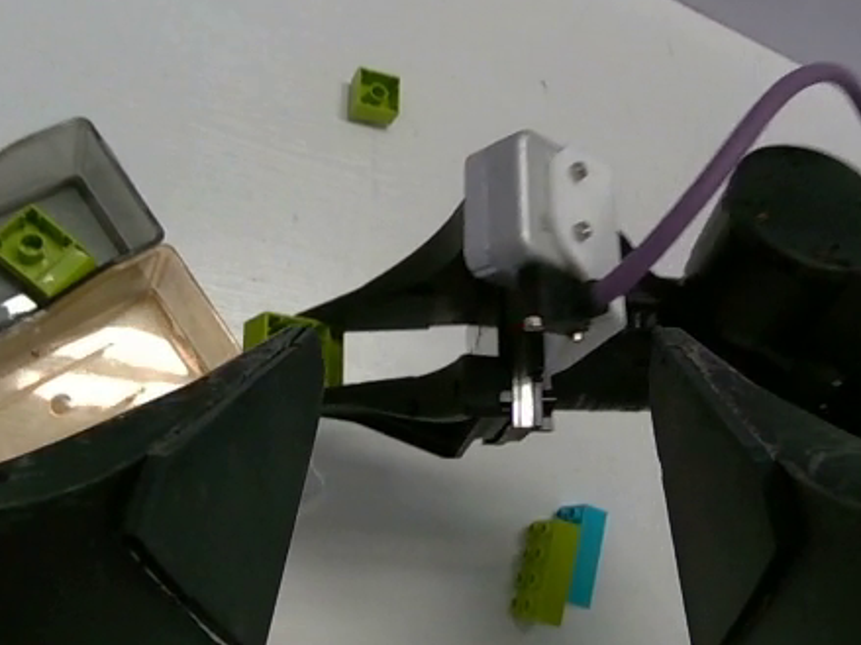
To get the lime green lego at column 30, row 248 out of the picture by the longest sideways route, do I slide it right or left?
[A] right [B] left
A
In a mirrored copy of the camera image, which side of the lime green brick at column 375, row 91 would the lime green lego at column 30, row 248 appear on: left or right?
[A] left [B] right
B
